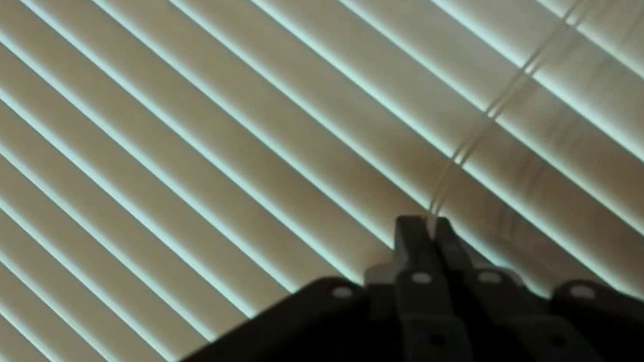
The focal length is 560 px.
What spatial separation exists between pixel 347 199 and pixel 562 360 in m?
0.124

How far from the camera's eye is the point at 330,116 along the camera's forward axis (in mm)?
208

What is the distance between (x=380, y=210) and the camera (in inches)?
8.17

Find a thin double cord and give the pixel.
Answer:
[487,116]

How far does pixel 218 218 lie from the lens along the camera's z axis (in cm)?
22.1

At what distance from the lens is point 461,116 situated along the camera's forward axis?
7.80 inches

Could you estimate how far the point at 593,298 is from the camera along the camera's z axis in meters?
0.117

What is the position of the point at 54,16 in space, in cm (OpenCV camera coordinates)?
(-10.8, -6.7, 22.9)

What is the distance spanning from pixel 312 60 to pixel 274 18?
2.1 centimetres

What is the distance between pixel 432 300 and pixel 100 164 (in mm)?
163

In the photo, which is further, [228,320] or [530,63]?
[228,320]

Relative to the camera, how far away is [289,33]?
0.209 meters

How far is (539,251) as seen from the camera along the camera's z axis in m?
0.196

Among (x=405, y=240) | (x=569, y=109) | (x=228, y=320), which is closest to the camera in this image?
(x=405, y=240)

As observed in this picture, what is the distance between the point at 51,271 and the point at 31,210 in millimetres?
28

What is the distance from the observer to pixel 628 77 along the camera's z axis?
0.185 metres

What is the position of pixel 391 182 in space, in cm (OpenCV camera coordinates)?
(2.5, 0.0, 20.6)

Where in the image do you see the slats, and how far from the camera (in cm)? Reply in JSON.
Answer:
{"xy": [168, 106], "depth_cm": 22.2}

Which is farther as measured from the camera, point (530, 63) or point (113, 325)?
point (113, 325)
